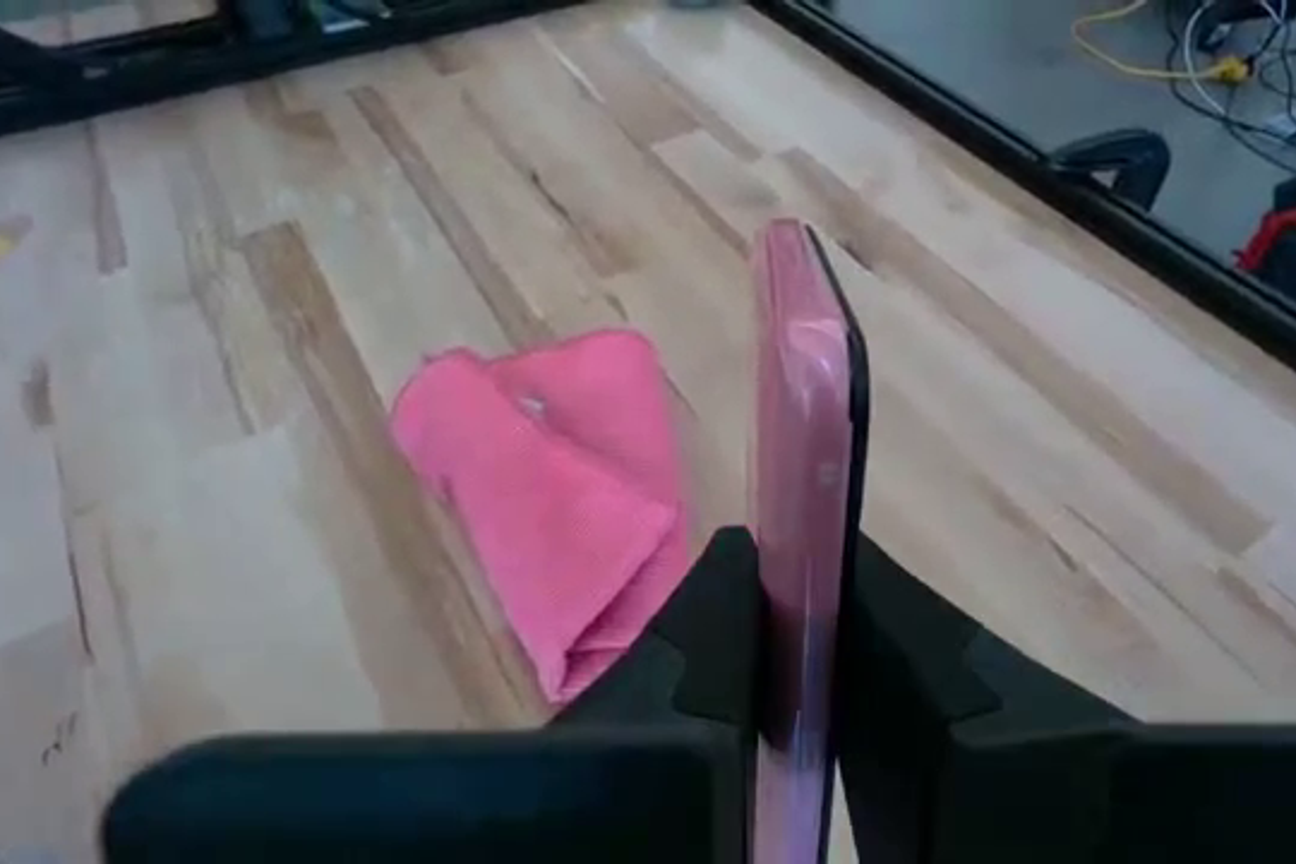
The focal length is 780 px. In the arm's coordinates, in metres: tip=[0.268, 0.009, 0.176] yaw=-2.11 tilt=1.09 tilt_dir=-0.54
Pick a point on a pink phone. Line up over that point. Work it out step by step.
Pink phone: pixel (812, 368)
Going straight down, the gripper lands at: (792, 564)
Error right in the picture ≈ -0.001 m
Error up in the picture ≈ -0.008 m, after correcting for the viewing angle (in raw pixels, the point is above the landing spot)
Picture right, in the arm's axes = (cos(yaw), sin(yaw)) = (cos(-2.11), sin(-2.11)) = (-0.513, -0.858)
Picture up, in the arm's axes = (-sin(yaw), cos(yaw)) = (0.858, -0.513)
Move = error right × picture right + error up × picture up = -0.001 × (-0.513, -0.858) + (-0.008) × (0.858, -0.513) = (-0.006, 0.005) m
Goal = tip + move = (0.268, 0.009) + (-0.006, 0.005) = (0.262, 0.014) m
Distance to move = √((-0.006)² + 0.005²) = 0.008 m
Lined up before moving (within 0.02 m)? 0.008 < 0.02, so yes
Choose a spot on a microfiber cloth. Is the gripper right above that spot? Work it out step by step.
Microfiber cloth: pixel (529, 430)
Going straight down, the gripper lands at: (792, 564)
Error right in the picture ≈ -0.089 m
Error up in the picture ≈ 0.153 m
Picture right, in the arm's axes = (cos(yaw), sin(yaw)) = (cos(-2.11), sin(-2.11)) = (-0.513, -0.858)
Picture up, in the arm's axes = (-sin(yaw), cos(yaw)) = (0.858, -0.513)
Move = error right × picture right + error up × picture up = -0.089 × (-0.513, -0.858) + 0.153 × (0.858, -0.513) = (0.177, -0.002) m
Goal = tip + move = (0.268, 0.009) + (0.177, -0.002) = (0.445, 0.007) m
Distance to move = √(0.177² + (-0.002)²) = 0.177 m
Lined up (within 0.02 m)? 0.177 ≥ 0.02, so no
